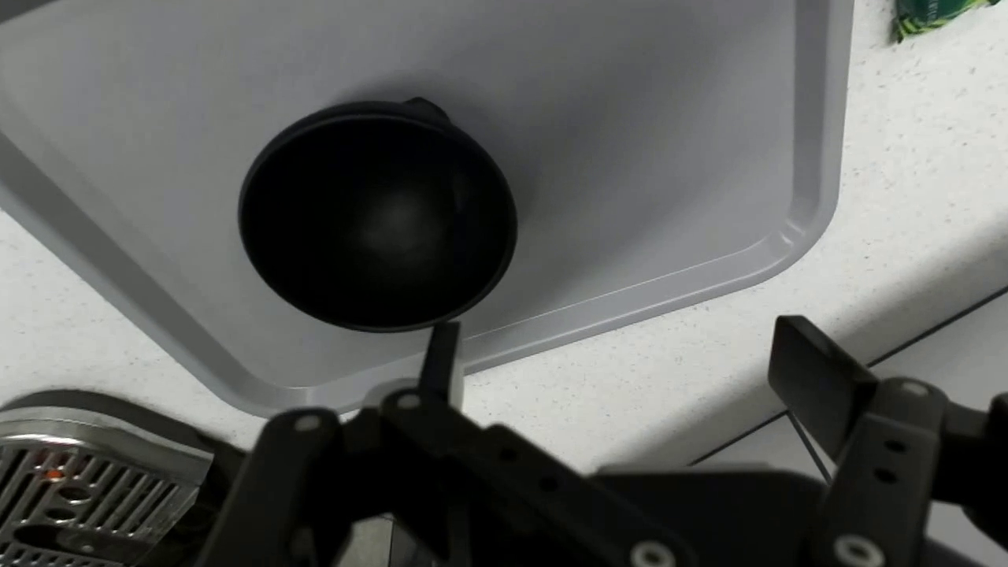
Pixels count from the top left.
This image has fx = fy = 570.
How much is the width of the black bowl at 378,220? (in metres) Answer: About 0.120 m.
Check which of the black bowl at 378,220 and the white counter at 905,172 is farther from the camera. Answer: The white counter.
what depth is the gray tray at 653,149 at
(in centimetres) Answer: About 32.1 cm.
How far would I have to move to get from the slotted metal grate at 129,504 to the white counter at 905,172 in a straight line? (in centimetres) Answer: About 56.7 cm.
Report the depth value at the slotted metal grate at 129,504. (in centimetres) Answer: About 41.1 cm.
